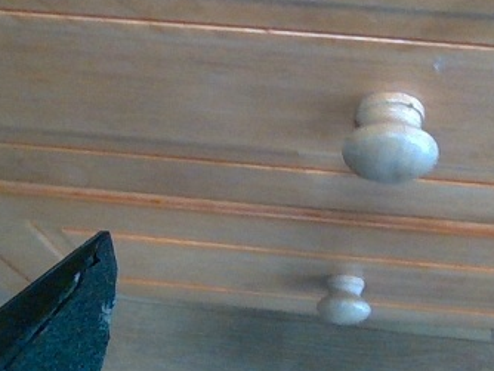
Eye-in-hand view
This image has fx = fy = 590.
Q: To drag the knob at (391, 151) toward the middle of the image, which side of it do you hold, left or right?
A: Left
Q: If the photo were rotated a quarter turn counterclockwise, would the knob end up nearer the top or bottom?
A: Top
